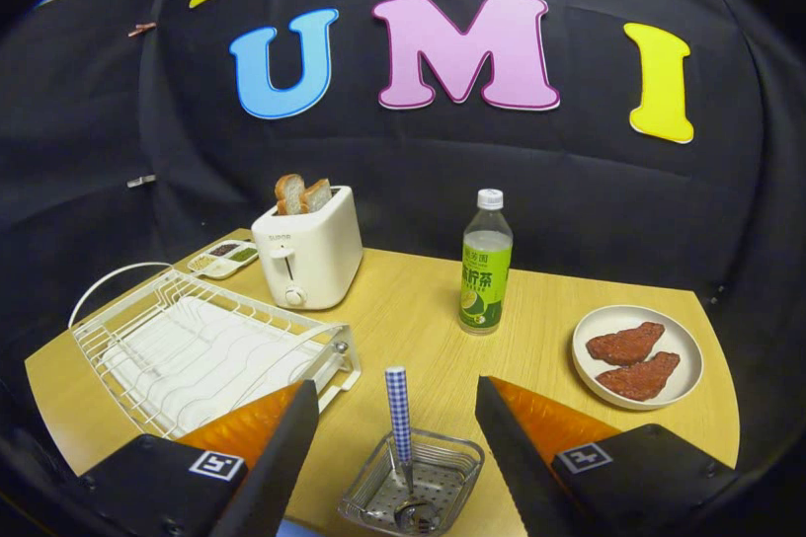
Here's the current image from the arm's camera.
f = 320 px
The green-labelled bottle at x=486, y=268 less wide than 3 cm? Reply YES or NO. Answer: NO
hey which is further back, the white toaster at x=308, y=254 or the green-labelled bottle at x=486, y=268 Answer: The white toaster
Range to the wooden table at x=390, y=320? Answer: 44.7 cm
